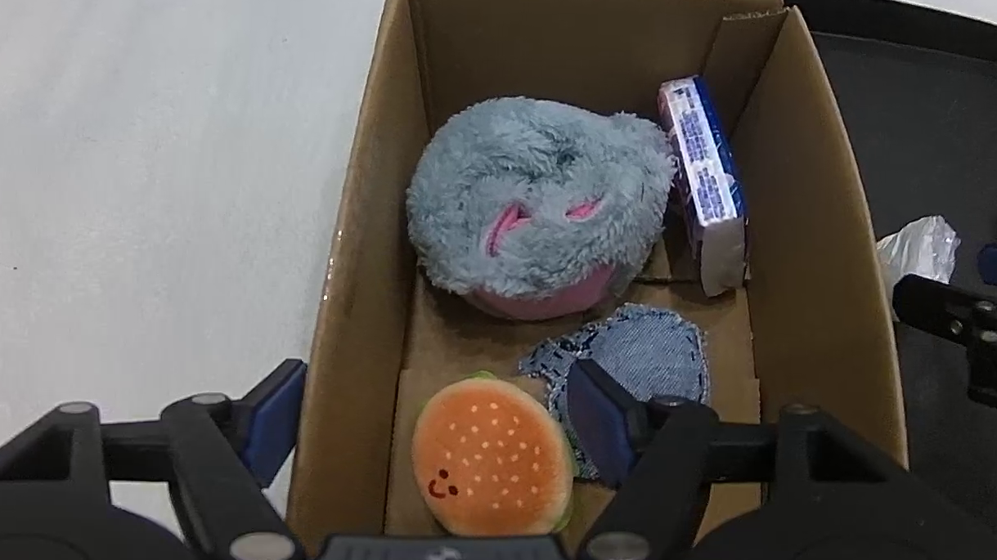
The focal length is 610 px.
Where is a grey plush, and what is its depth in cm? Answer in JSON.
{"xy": [550, 159], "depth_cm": 20.3}
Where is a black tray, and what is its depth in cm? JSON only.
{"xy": [908, 56], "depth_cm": 30.0}
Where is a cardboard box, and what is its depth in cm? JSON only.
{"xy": [463, 37], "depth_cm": 23.3}
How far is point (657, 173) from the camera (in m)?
0.202
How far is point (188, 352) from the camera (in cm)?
25.2
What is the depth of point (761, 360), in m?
0.212
